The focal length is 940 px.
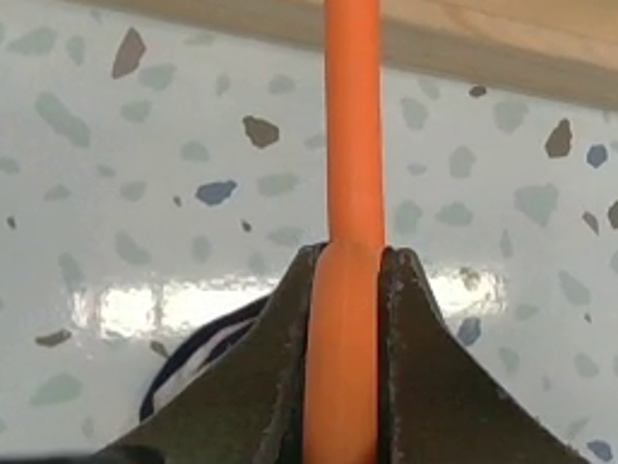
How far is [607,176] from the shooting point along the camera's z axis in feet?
1.722

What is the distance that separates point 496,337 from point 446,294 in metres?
0.035

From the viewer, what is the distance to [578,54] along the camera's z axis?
47.3 centimetres

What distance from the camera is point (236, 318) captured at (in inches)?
17.65

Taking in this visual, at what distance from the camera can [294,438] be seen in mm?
84

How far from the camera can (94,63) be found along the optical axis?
1.489ft

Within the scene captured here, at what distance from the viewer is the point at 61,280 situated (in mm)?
432

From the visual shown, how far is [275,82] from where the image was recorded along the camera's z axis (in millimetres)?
478

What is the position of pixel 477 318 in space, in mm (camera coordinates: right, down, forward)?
(87, 44, 485)

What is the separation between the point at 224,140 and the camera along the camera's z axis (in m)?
0.465

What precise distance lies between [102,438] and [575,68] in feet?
0.957

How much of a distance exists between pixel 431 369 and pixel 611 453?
43.4 centimetres

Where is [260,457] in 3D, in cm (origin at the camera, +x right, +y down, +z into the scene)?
(-0.3, 1.7, 7.6)

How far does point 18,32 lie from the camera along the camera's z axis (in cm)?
44.6

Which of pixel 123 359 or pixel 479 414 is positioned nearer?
pixel 479 414

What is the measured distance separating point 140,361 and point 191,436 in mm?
360

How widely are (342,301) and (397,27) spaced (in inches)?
14.17

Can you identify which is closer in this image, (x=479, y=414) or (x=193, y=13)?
(x=479, y=414)

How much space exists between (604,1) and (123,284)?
0.324 m

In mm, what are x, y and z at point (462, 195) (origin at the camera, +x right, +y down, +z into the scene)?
(82, -19, 496)
